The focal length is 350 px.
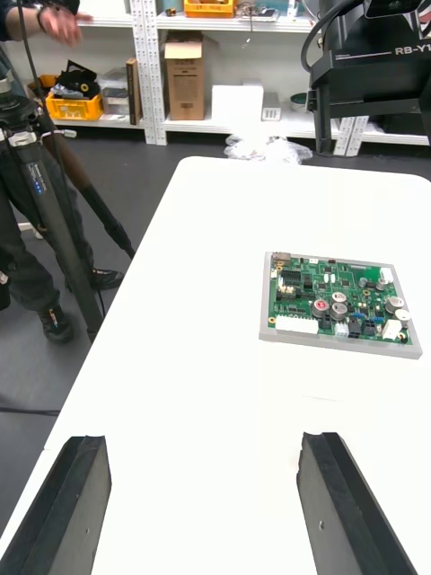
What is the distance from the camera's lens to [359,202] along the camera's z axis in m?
0.944

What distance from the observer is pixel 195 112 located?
101.80 inches

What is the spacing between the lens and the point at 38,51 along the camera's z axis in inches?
103.20

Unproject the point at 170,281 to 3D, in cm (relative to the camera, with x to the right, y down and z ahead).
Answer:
(-8.6, -0.9, 72.1)

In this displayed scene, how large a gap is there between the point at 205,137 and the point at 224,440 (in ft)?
9.172

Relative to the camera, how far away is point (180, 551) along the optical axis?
0.404 meters

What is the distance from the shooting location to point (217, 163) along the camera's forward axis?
1097 mm

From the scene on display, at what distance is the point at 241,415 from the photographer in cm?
52.3

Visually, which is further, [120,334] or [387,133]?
[387,133]

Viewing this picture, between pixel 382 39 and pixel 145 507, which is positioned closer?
pixel 382 39

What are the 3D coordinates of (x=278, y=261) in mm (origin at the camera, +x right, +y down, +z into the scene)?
(102, -37, 541)

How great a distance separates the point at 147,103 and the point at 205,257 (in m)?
2.223

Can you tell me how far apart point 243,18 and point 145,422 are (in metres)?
2.488

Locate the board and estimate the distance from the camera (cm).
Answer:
(336,305), 46.4 cm

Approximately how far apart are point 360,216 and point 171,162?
6.351 ft

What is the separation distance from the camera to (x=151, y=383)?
0.557m

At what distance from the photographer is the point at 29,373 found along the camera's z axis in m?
1.433

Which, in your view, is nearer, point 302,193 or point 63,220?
point 63,220
